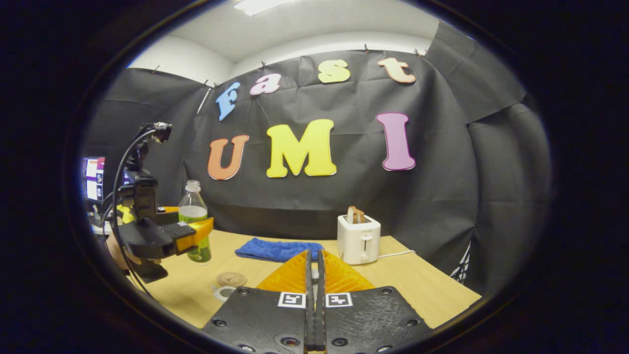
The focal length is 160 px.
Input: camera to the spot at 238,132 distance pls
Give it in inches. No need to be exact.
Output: 33 in.
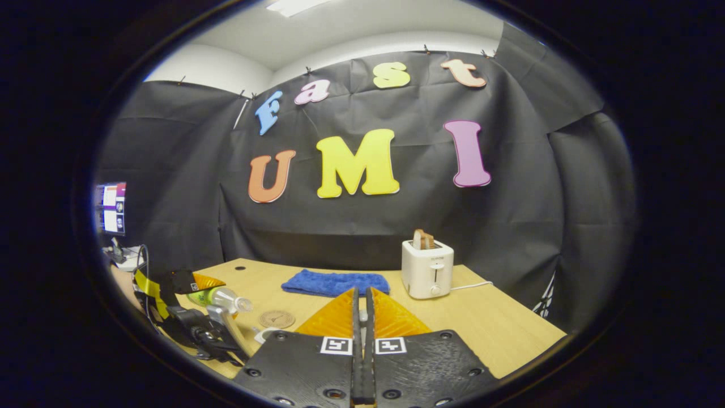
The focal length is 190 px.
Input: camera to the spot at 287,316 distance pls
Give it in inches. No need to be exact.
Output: 14 in.
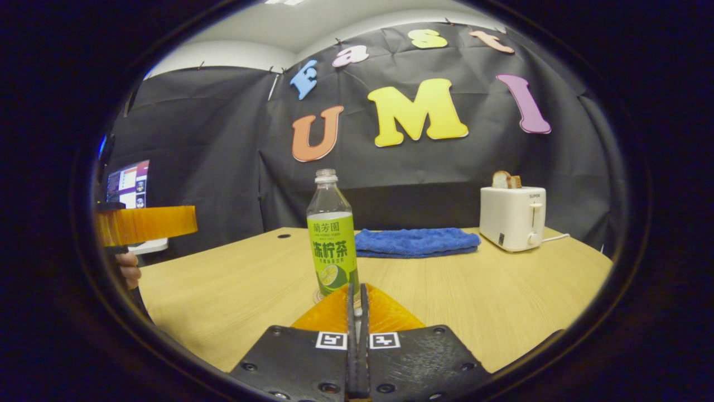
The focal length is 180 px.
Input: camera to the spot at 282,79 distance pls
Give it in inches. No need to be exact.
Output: 38 in.
